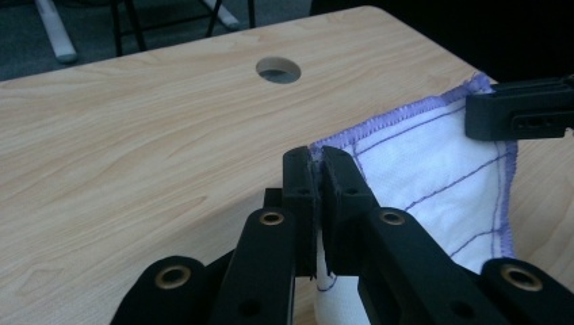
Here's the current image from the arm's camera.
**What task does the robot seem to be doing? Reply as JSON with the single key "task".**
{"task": "holding up a cloth by its edge, perhaps to fold or spread it"}

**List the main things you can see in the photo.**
black grippers, a cloth, a table, furniture legs, floor

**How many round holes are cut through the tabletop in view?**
There is one round hole in the tabletop.

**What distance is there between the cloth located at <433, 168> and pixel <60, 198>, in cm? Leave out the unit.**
22.8

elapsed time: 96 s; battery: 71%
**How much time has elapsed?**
96 s

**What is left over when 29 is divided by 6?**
Dividing 29 by 6 leaves a remainder of 5.

